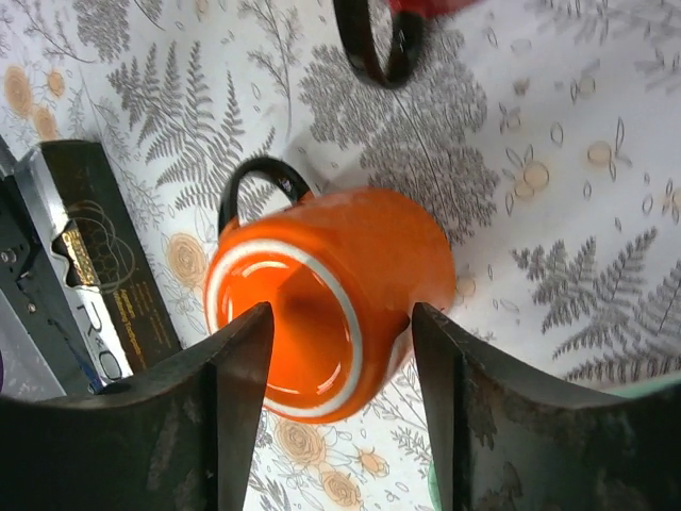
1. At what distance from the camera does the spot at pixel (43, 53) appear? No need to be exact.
0.31 metres
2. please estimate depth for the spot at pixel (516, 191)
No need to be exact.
0.18 metres
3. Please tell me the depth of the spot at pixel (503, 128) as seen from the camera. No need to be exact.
0.18 metres
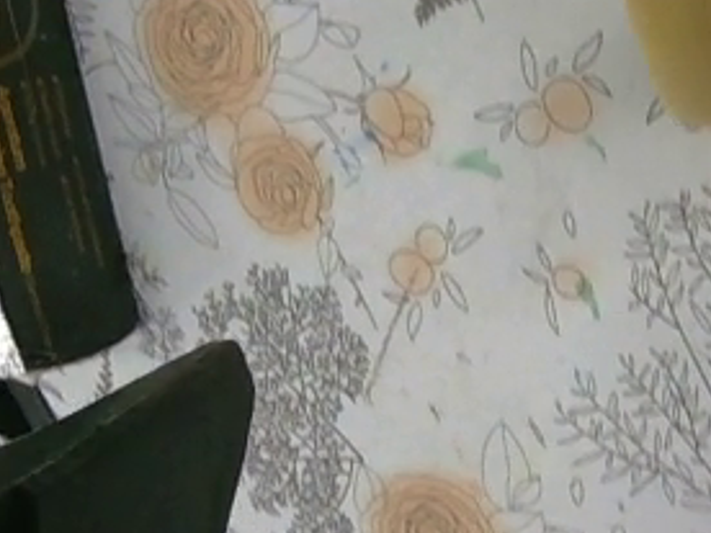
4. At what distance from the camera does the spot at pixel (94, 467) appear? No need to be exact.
0.11 metres
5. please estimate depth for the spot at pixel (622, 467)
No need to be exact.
0.25 metres
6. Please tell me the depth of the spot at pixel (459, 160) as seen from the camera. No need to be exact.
0.25 metres
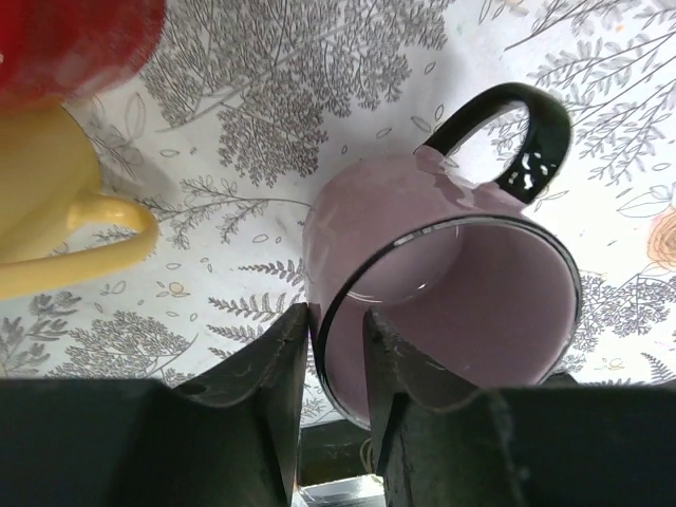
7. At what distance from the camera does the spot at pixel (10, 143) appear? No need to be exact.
0.15 metres
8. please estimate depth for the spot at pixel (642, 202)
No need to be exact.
0.21 metres
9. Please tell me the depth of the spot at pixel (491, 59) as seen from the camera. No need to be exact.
0.17 metres
